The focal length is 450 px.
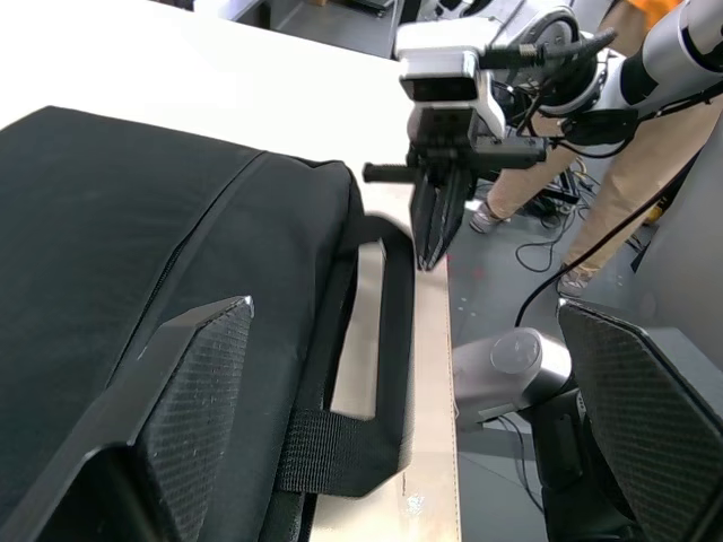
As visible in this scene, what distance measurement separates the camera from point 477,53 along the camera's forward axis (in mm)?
243

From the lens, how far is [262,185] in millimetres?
338

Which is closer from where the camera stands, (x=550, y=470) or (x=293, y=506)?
(x=293, y=506)

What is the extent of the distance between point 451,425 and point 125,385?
238mm

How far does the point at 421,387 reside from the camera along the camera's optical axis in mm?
285

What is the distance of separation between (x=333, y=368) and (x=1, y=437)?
6.36 inches

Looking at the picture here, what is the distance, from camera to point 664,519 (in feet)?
0.221

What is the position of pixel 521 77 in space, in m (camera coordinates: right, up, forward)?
(0.110, 0.133, 0.304)

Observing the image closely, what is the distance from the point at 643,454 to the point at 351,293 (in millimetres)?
248

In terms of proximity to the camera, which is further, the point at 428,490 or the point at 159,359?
the point at 428,490

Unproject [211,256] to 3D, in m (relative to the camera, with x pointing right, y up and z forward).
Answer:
(-0.094, 0.008, 0.278)

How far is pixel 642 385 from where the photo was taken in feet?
0.240

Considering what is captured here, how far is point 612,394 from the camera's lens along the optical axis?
82 millimetres

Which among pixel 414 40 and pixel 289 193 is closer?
pixel 414 40

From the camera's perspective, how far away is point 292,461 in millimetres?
208

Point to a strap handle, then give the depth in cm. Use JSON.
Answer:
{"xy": [384, 340], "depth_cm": 27.5}

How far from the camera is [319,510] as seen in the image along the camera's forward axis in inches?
8.82
